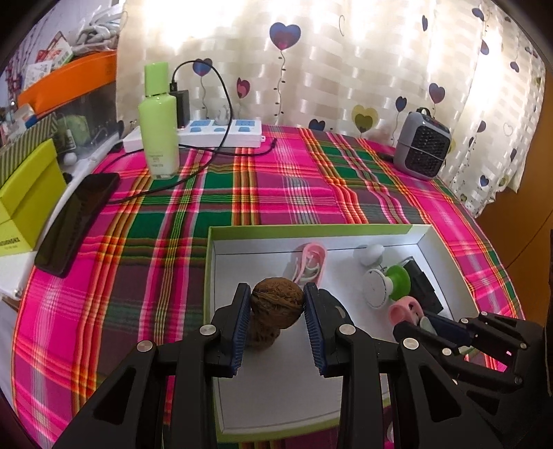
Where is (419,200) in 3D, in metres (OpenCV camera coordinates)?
(0.246, -0.060, 0.304)

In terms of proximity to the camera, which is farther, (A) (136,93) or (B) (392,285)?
(A) (136,93)

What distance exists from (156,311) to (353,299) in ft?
0.528

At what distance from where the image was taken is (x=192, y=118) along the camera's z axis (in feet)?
1.361

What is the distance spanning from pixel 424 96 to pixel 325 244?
0.599 m

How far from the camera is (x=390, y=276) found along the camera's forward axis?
0.160 m

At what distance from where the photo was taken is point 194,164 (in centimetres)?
27.8

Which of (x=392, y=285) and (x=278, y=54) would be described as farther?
(x=278, y=54)

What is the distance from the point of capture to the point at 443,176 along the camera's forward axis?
542mm

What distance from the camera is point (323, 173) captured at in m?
0.300

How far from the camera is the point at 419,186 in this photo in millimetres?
340

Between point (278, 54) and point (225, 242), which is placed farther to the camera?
point (278, 54)

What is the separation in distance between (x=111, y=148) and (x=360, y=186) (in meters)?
0.466

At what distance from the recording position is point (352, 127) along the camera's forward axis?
0.474 meters

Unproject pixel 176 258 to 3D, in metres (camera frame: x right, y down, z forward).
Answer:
(-0.088, 0.021, 0.173)

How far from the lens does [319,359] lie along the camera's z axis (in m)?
0.070

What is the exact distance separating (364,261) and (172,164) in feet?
0.823
